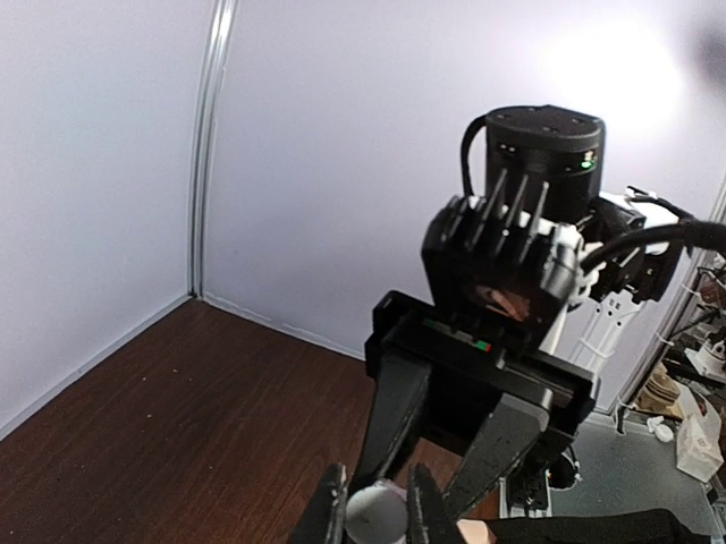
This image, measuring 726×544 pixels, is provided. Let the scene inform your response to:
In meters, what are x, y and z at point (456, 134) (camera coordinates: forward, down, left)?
(0.605, -0.253, -0.141)

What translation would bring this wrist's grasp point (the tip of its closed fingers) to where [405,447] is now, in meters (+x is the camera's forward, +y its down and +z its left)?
(0.046, 0.010, -0.011)

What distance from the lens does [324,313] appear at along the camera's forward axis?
2.595ft

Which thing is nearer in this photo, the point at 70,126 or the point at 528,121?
the point at 528,121

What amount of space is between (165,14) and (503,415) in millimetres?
754

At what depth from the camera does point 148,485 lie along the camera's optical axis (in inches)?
15.38

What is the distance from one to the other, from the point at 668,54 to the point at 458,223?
28.45 inches

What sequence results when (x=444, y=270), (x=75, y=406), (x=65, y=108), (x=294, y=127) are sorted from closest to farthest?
(x=444, y=270) → (x=65, y=108) → (x=75, y=406) → (x=294, y=127)

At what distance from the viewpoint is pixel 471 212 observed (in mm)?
83

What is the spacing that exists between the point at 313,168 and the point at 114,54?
1.372ft

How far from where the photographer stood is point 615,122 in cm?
52.1

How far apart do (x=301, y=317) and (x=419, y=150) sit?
16.72 inches

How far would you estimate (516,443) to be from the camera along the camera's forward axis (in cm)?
11.6

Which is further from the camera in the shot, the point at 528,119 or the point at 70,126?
the point at 70,126

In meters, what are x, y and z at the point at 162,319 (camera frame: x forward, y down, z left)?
(0.712, 0.074, 0.438)

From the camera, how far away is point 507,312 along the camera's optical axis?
0.098m

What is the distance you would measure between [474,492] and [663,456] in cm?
82.4

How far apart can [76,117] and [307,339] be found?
59.9 cm

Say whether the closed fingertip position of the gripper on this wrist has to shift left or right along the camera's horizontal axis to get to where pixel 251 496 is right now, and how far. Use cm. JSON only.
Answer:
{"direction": "left", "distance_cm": 16.0}

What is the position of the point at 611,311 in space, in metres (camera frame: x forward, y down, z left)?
(0.416, 0.034, -0.300)

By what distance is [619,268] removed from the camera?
0.214 m

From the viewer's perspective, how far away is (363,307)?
76.2cm

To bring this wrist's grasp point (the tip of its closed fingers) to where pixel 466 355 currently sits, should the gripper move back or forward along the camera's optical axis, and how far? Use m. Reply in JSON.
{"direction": "forward", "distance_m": 0.046}

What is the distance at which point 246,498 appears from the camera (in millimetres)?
425

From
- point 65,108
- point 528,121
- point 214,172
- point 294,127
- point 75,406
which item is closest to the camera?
point 528,121

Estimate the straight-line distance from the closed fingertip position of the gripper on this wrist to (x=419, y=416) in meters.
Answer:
0.052

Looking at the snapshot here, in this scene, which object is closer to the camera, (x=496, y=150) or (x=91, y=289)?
(x=496, y=150)
